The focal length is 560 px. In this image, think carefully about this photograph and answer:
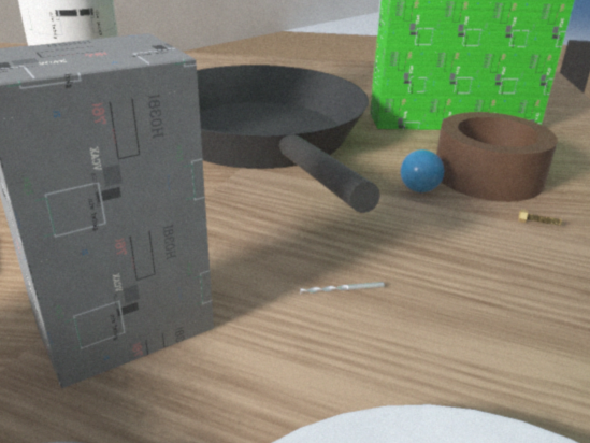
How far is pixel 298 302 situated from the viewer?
0.378 metres

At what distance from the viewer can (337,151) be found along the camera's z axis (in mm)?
601

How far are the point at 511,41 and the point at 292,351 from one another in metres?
0.456

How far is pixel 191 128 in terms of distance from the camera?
28.2cm

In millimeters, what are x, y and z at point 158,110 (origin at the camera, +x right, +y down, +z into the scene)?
(-65, -53, 268)

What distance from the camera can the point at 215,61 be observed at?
890mm

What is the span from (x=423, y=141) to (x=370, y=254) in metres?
0.247

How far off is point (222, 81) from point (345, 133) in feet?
0.691

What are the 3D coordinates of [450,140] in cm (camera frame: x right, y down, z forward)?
(14.5, -7.5, 51.7)

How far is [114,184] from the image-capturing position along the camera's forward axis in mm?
272

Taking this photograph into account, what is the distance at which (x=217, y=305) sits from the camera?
1.226 feet

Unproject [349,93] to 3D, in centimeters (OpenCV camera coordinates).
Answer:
(6.5, -15.1, 65.6)

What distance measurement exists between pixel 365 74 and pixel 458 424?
66.4 cm

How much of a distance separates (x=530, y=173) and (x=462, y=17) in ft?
0.665

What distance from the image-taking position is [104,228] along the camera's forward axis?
28.0cm

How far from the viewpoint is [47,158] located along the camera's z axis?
0.817ft

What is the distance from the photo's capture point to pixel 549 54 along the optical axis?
0.621m

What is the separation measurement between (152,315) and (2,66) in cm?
15.0
